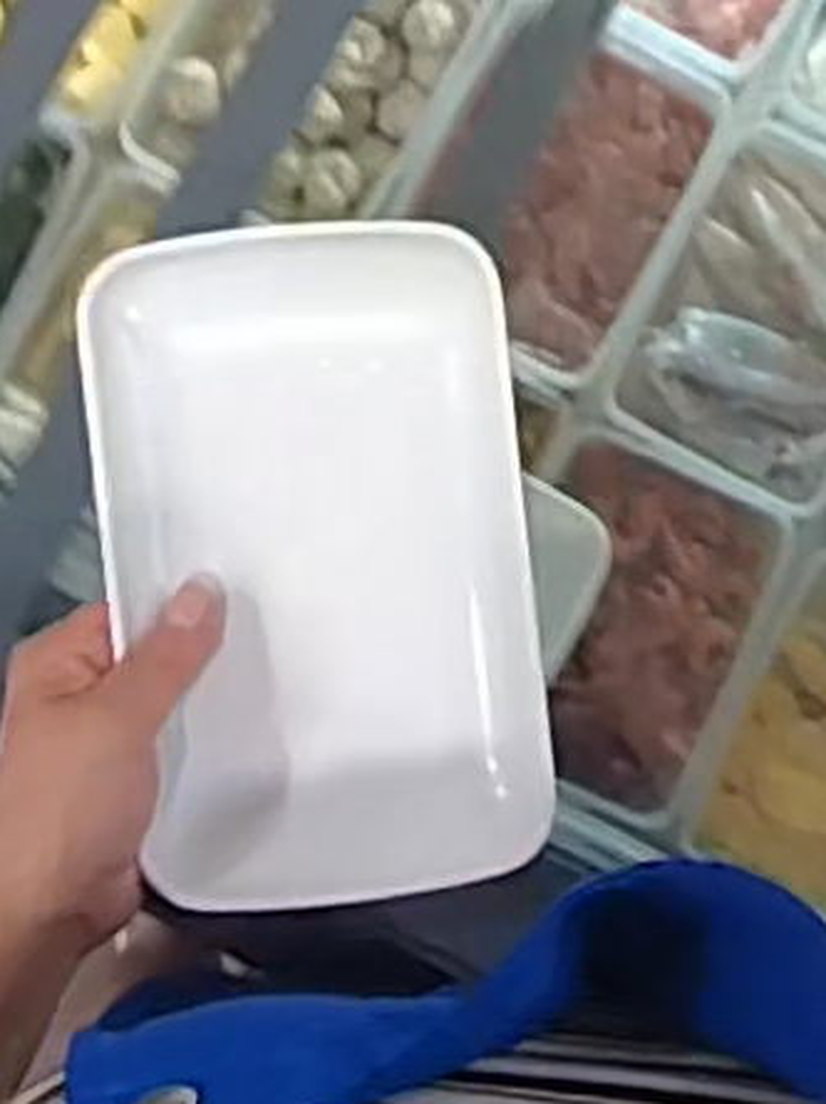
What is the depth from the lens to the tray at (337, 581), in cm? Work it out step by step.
Edge pixels: (276, 224), (355, 903)
Physical span across the view ~ 22.2 cm
Span in pixels = sqrt((355 - 276)**2 + (903 - 224)**2) = 684 px
Focal length ~ 1640 px
Depth = focal length * physical span / span in pixels = 1640 * 22.2 / 684 = 53.2 cm
